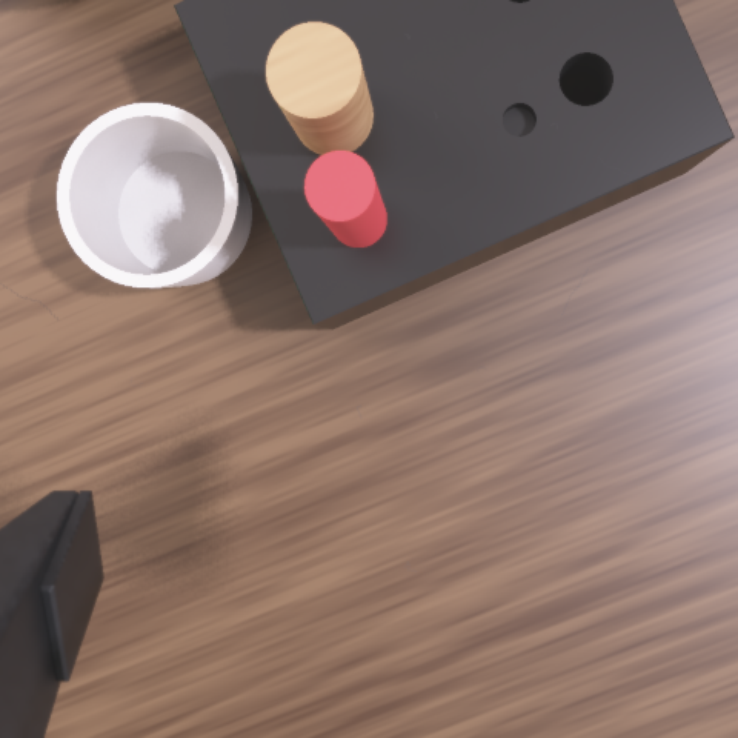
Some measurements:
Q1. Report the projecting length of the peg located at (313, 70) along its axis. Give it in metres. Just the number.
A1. 0.052

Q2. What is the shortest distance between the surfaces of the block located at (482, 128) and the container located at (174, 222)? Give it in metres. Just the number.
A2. 0.004

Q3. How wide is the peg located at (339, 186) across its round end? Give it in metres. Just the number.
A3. 0.017

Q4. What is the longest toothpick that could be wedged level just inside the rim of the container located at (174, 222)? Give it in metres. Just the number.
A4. 0.052

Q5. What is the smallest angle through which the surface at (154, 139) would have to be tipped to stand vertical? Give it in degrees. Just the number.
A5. 5

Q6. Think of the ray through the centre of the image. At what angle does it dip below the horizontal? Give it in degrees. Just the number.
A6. 86

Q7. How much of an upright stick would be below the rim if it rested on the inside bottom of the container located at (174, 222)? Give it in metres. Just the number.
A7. 0.043

